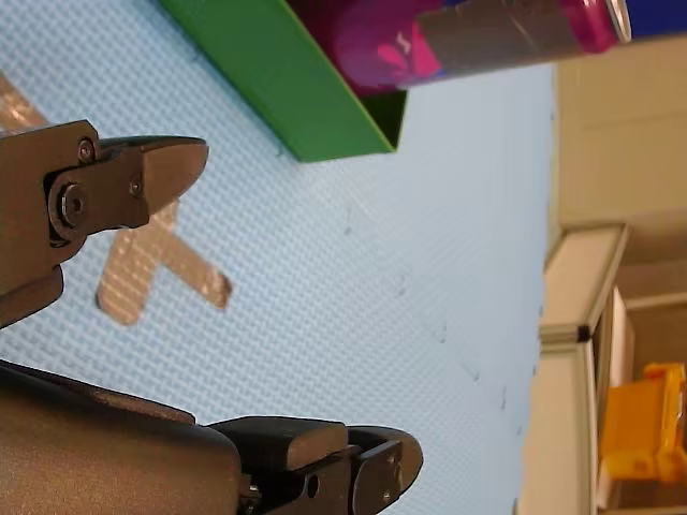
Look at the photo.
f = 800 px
the spot at x=568, y=188 camera depth (inches)	62.0
nearest pick (the spot at x=257, y=373, the spot at x=125, y=376)	spot at x=125, y=376
the spot at x=209, y=343 distance from the spot at x=125, y=376 (inches)	1.7
farther from lens, the spot at x=106, y=320 or the spot at x=363, y=302	spot at x=363, y=302
